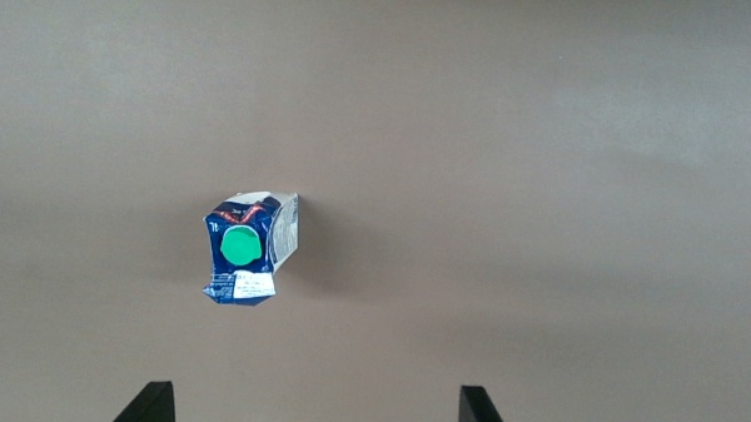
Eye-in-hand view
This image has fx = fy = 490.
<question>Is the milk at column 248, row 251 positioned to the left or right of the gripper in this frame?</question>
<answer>Left</answer>
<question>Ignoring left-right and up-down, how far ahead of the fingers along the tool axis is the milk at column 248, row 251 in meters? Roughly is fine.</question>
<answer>0.24 metres</answer>
